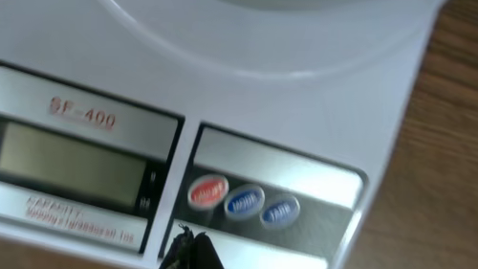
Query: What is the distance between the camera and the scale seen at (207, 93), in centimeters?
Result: Maybe 11.0cm.
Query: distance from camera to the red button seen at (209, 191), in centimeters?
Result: That's 11.6cm.
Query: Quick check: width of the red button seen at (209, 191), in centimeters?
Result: It measures about 1.4cm.
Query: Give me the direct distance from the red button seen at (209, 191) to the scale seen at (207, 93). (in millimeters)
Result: Straight line: 36mm.
